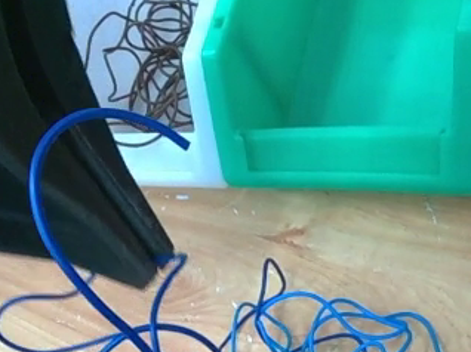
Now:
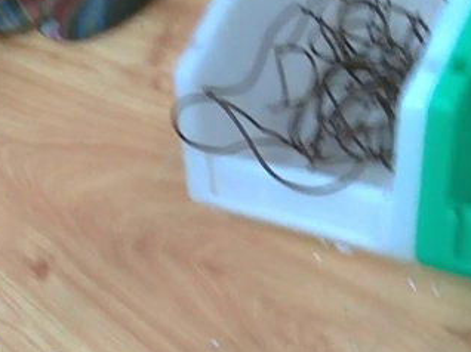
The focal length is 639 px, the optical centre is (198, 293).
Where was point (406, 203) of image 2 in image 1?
[206, 137]
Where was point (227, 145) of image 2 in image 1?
hidden
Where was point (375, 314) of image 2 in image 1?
[211, 240]
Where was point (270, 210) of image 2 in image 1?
hidden
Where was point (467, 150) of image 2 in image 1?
[241, 87]
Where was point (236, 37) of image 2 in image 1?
hidden
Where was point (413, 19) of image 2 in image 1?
hidden
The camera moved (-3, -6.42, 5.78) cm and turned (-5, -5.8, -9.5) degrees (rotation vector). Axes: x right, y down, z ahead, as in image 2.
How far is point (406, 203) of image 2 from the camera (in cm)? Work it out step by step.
In image 1: (206, 137)
Lens distortion: small
With the camera's turn undone = (206, 137) rotated by (5, 5.8, 9.5) degrees = (303, 84)
Shift in y = 84 - 203 = -119 px
Pixels from centre = 84 - 293 = -209 px
Depth = (focal length * move down - pixels from centre * move ahead) / shift = (639 * (-6.42) - (-209) * 5.78) / (-119) = (-4102.38 - (-1208.02)) / (-119) = -2894.36 / (-119) = 24.3 cm
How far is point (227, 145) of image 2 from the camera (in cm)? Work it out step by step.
In image 1: hidden, so can't triangulate
Depth by eye ≈ 30.9 cm
